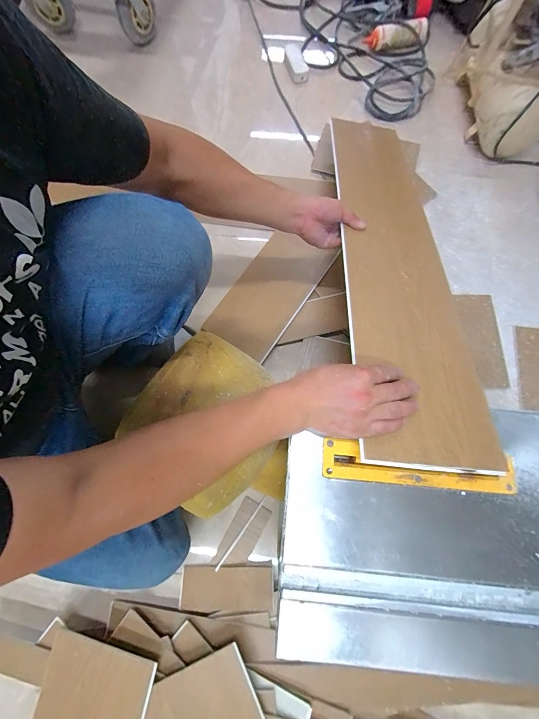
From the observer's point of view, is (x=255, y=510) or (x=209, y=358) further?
(x=255, y=510)

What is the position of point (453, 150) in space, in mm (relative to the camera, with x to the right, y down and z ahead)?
(565, -642, 865)

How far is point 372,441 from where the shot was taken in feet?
1.101

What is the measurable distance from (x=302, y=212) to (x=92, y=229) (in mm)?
353

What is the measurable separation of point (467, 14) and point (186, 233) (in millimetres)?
1597

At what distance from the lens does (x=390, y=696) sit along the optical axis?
0.490 meters

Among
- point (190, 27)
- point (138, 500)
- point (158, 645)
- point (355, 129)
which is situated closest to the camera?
point (138, 500)

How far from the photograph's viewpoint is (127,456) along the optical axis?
27.9 cm

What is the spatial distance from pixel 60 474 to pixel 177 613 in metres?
0.482

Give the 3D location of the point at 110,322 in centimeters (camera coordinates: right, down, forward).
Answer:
(-18.6, -4.3, 32.9)

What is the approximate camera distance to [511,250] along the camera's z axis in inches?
30.78

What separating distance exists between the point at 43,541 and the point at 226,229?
0.761m

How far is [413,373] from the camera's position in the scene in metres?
0.392

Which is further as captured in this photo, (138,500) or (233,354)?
(233,354)

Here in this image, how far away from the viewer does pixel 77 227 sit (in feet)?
0.931

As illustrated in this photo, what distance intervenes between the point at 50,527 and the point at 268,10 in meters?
1.663

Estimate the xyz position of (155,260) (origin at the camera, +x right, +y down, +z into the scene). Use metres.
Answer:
(-0.112, -0.097, 0.277)

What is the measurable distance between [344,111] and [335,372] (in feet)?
3.474

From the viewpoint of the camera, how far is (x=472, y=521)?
0.345m

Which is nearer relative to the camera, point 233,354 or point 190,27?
point 233,354

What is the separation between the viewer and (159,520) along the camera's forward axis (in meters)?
0.480

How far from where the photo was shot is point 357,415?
31.9 centimetres

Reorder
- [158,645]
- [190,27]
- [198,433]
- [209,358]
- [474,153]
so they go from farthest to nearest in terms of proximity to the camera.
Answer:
[190,27], [474,153], [158,645], [209,358], [198,433]
